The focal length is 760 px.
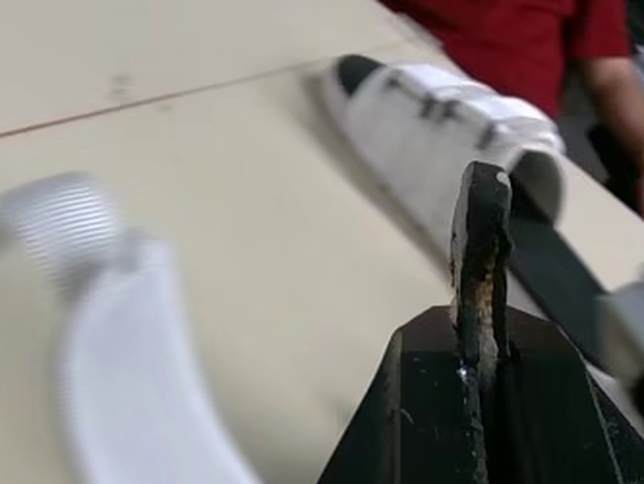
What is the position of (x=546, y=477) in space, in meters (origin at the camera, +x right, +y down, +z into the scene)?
(0.019, 0.020, 0.062)

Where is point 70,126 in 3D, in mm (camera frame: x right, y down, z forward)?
(-108, -50, 346)

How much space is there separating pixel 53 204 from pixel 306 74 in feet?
1.216

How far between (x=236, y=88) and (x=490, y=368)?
15.45 inches

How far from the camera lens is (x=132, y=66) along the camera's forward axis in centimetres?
41.0

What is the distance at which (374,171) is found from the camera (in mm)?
446

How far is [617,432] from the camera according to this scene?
0.231ft

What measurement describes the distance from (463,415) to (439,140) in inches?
14.21

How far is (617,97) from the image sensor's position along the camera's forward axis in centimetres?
108.6

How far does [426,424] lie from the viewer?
0.066 meters

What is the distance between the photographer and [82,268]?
157 mm

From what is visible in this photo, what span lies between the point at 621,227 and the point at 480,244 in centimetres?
56.7

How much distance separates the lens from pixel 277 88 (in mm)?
476

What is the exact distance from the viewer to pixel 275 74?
0.489 metres

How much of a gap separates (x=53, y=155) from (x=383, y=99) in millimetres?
189

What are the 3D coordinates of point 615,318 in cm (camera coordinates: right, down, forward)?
(8.1, 2.1, 20.4)

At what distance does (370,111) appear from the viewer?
0.442 m
